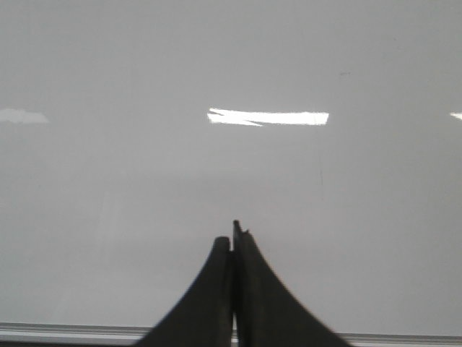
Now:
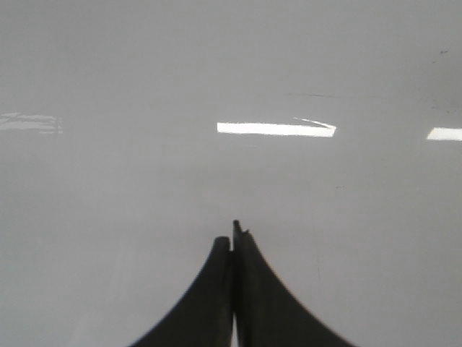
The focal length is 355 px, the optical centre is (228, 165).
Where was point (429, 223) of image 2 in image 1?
[450, 114]
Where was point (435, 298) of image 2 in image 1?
[458, 202]
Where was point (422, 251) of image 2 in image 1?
[442, 148]
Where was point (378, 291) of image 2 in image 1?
[391, 196]
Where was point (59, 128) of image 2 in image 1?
[13, 14]
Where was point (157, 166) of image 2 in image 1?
[130, 56]
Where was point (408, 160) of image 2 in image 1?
[425, 40]
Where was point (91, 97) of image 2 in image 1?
out of view
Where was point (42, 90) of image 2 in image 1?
out of view
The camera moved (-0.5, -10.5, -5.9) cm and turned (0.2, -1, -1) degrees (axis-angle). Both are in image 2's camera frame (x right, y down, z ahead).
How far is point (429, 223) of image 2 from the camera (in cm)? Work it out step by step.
Same point in image 1: (450, 114)
Lens distortion: small
Corrected for the turn = (450, 114) rotated by (-0.2, 1, 1) degrees = (459, 119)
Disparity in y = 119 − 223 = -104 px
Pixels from centre = 119 − 165 = -46 px
Depth = (focal length × move down − pixels from centre × move ahead) / disparity = (355 × (-10.5) − (-46) × (-5.9)) / (-104) = (-3727.5 − 271.4) / (-104) = -3998.9 / (-104) = 38.5 cm
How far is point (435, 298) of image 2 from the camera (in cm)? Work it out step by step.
Same point in image 1: (458, 202)
Lens distortion: small
Corrected for the turn = (458, 202) rotated by (-0.2, 1, 1) degrees = (466, 208)
Disparity in y = 208 − 298 = -90 px
Pixels from centre = 208 − 165 = 43 px
Depth = (focal length × move down − pixels from centre × move ahead) / disparity = (355 × (-10.5) − 43 × (-5.9)) / (-90) = (-3727.5 − (-253.7)) / (-90) = -3473.8 / (-90) = 38.6 cm
